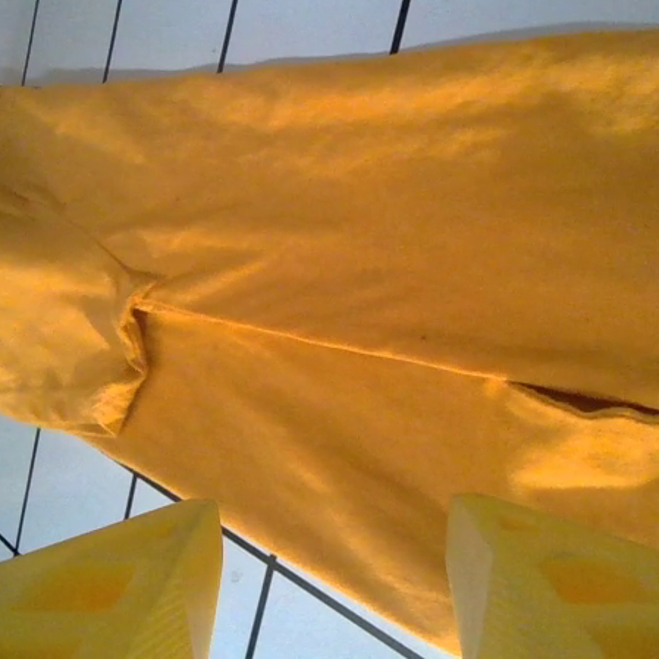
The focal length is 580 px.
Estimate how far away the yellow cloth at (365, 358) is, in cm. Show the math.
Physical size ≈ 21.5 cm
Endpoints: (340, 63), (387, 615)
Size in the image = √((387 - 340)² + (615 - 63)²) = 554 px
Depth = focal length · physical size / size in the image = 580 · 21.5 / 554 = 22.5 cm
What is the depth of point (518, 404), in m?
0.186
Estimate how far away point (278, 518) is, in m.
0.241
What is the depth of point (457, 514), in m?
0.086
